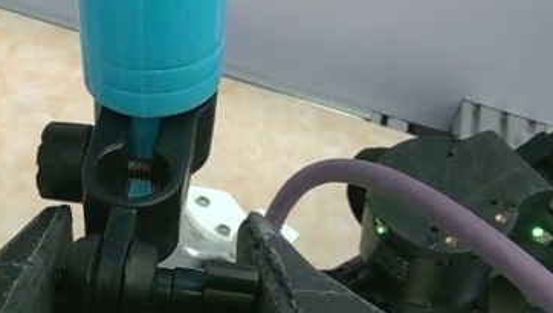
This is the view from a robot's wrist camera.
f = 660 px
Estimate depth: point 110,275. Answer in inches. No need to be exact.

5in

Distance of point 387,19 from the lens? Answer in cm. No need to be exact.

74cm

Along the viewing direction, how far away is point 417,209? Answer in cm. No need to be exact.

26cm

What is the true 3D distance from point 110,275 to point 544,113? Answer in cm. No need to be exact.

75cm

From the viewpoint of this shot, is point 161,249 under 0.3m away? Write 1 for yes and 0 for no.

1

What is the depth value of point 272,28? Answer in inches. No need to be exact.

31in

